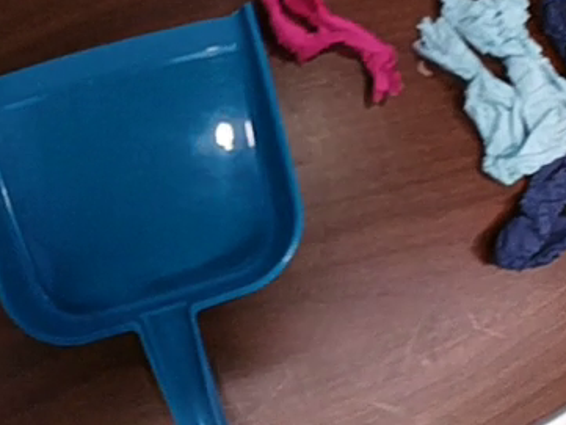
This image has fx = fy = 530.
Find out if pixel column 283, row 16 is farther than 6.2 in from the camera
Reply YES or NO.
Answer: YES.
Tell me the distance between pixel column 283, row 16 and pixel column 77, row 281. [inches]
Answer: Straight line: 5.2 in.
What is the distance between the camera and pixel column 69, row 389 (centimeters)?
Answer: Roughly 19.3 cm.
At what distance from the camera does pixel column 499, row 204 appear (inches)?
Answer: The depth is 8.9 in.
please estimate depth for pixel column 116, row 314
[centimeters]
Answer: Depth: 18.6 cm.
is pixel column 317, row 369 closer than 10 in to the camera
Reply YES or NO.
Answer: YES.
